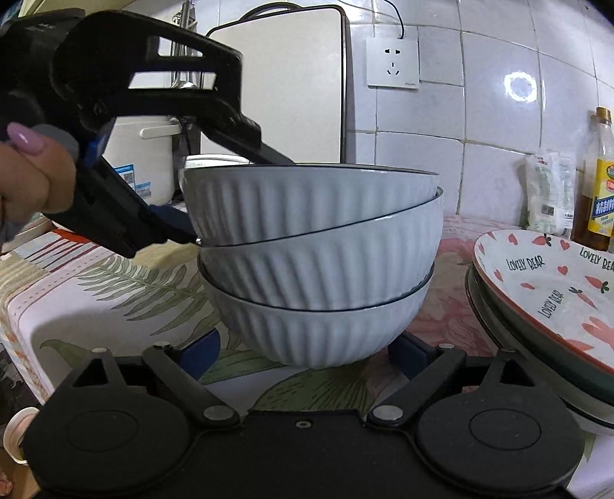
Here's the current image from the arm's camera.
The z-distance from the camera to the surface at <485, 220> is 42.6 cm.
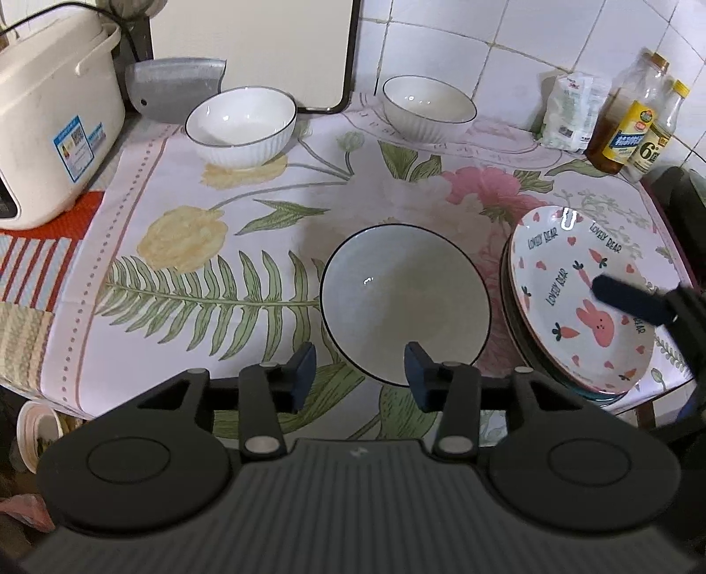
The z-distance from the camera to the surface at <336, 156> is 36.8 cm.
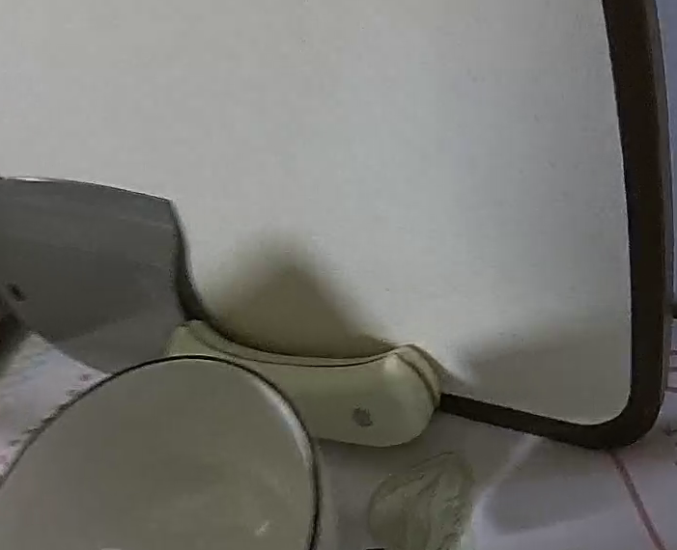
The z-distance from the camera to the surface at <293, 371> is 24.7 cm.
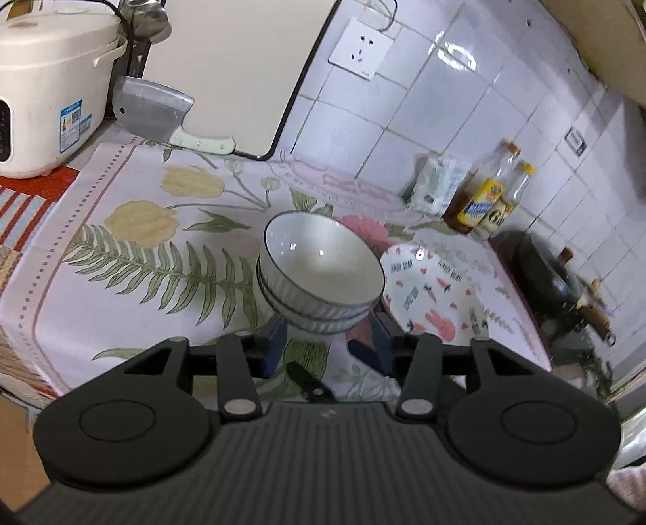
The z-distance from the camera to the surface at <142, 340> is 23.9 cm.
